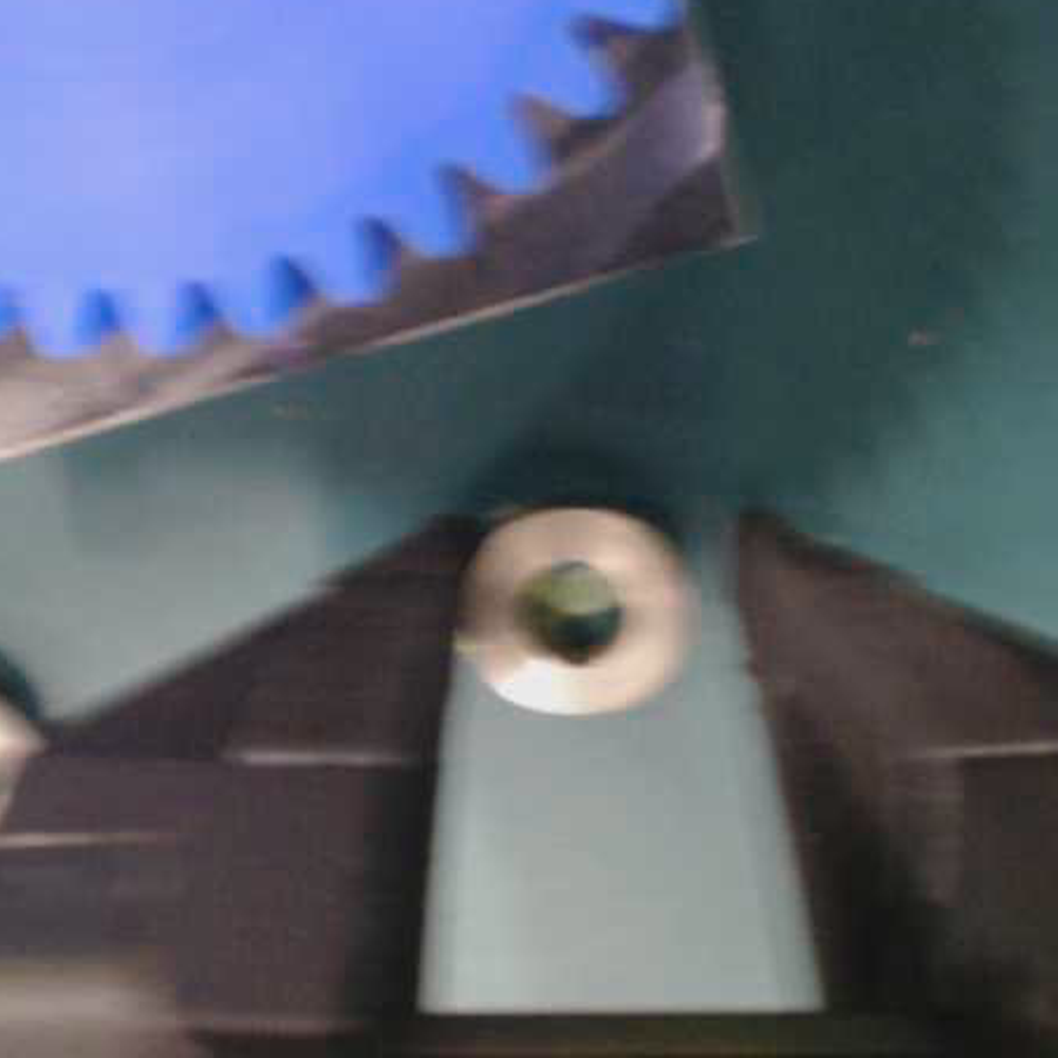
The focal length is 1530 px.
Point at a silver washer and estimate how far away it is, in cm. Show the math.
Pixel: (615, 543)
Opposite edges: (573, 510), (573, 714)
Size in pixels = 714 - 510 = 204 px
Real size: about 2.3 cm
Distance = focal length * real size / size in pixels = 1530 * 2.3 / 204 = 17.2 cm
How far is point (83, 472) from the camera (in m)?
0.171
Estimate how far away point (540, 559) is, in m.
0.169
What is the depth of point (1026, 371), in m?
0.166
